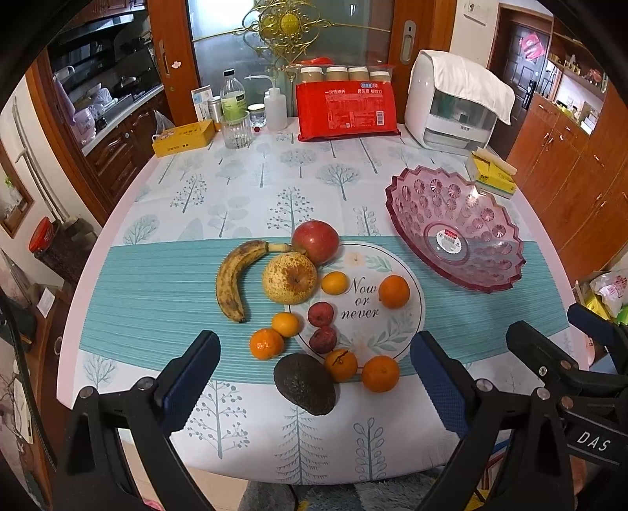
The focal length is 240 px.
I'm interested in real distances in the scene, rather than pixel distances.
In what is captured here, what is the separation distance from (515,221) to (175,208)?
79.7 centimetres

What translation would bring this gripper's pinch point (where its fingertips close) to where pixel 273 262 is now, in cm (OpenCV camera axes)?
(-4.9, -4.0, 17.4)

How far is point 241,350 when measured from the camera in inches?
11.62

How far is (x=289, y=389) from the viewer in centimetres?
22.5

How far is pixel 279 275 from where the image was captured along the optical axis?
290mm

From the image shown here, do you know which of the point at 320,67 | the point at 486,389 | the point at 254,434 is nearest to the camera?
the point at 486,389

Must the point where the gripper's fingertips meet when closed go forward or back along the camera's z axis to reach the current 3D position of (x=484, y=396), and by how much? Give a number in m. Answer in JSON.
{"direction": "back", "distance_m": 0.072}

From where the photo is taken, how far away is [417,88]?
48.5 cm

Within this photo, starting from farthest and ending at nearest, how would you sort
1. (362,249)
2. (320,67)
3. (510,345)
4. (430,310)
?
(320,67) > (362,249) > (430,310) > (510,345)

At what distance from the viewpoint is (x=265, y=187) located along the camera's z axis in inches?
18.44

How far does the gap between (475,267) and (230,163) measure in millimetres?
569

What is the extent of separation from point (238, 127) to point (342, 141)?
0.902ft

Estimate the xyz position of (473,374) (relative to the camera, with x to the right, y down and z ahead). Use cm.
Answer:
(23.3, 15.6, 26.8)

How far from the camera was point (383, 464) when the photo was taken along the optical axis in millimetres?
213

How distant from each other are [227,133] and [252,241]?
0.367 m

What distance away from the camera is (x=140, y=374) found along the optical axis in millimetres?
263

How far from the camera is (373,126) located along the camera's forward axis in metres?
0.562

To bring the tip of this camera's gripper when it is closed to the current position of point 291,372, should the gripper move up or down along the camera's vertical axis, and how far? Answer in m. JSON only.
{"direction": "down", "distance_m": 0.074}

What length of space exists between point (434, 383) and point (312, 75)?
63.8 cm

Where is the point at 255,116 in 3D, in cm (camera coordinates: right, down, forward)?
(-16.9, -44.6, 60.5)

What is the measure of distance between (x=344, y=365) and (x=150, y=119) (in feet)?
6.675

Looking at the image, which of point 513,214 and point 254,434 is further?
point 513,214

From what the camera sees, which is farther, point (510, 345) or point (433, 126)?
point (433, 126)

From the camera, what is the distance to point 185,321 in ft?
1.030

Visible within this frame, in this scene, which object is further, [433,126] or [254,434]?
[433,126]

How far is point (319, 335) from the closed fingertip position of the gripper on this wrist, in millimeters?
158

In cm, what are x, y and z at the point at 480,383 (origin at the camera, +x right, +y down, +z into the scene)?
(6.2, 4.3, 6.5)
